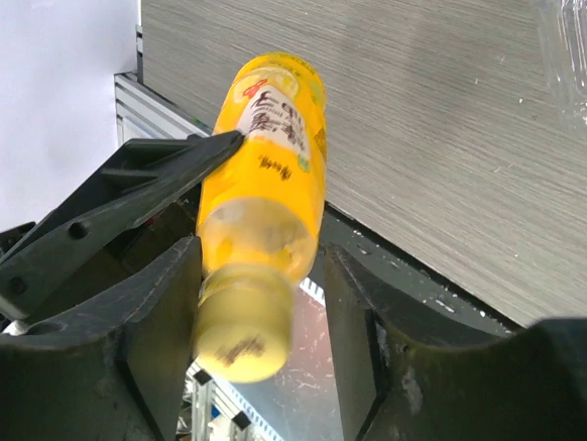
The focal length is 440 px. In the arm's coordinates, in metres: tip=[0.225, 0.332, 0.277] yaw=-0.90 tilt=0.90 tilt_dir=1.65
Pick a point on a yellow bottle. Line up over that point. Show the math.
Yellow bottle: pixel (264, 189)
Spot straight below the gripper: (259, 249)
Gap right in the picture ~ -0.018 m
Gap up in the picture ~ 0.011 m
Picture right, in the arm's axes = (cos(yaw), sin(yaw)) = (cos(-0.90), sin(-0.90)) = (0.622, -0.783)
Picture up, in the arm's axes = (-sin(yaw), cos(yaw)) = (0.783, 0.622)
Move = gap right * picture right + gap up * picture up = -0.018 * (0.622, -0.783) + 0.011 * (0.783, 0.622) = (-0.003, 0.021) m
Target = tip + move = (0.225, 0.332) + (-0.003, 0.021) = (0.222, 0.353) m
Length of the move = sqrt((-0.003)**2 + 0.021**2) = 0.021 m
Already lined up (within 0.02 m)? 0.021 >= 0.02, so no
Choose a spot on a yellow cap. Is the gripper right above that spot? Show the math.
Yellow cap: pixel (243, 322)
Spot straight below the gripper: (259, 249)
Gap right in the picture ~ 0.018 m, ignoring height (the point only appears left of the landing spot because of the viewpoint)
Gap up in the picture ~ -0.006 m
Picture right, in the arm's axes = (cos(yaw), sin(yaw)) = (cos(-0.90), sin(-0.90)) = (0.622, -0.783)
Picture up, in the arm's axes = (-sin(yaw), cos(yaw)) = (0.783, 0.622)
Move = gap right * picture right + gap up * picture up = 0.018 * (0.622, -0.783) + (-0.006) * (0.783, 0.622) = (0.006, -0.018) m
Target = tip + move = (0.225, 0.332) + (0.006, -0.018) = (0.231, 0.314) m
Length of the move = sqrt(0.006**2 + (-0.018)**2) = 0.019 m
Lined up (within 0.02 m)? 0.019 < 0.02, so yes
